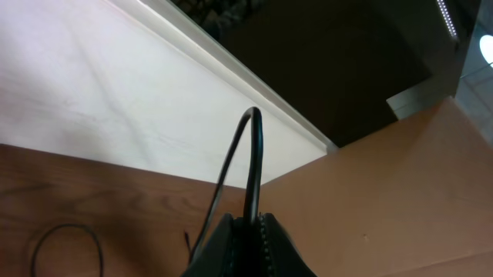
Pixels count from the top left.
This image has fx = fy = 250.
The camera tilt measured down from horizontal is 24 deg.
